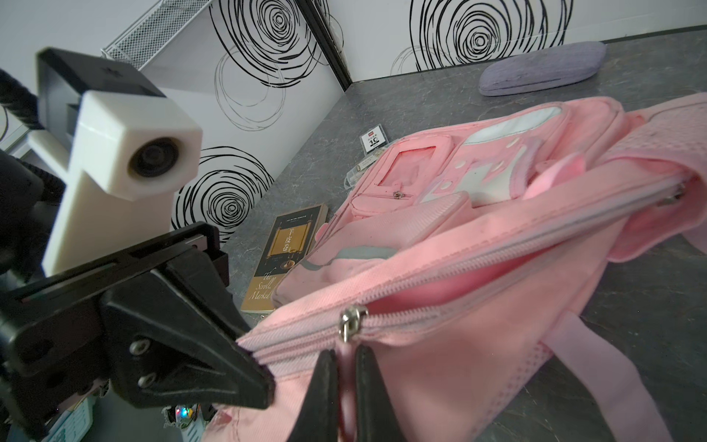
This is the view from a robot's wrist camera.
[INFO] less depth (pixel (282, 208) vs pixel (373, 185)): pixel (373, 185)
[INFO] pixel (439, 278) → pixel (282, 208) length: 55 cm
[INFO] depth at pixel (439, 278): 10 cm
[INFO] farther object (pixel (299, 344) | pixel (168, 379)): pixel (168, 379)
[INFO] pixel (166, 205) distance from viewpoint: 13 cm
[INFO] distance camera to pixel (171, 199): 14 cm
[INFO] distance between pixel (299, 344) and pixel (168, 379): 8 cm
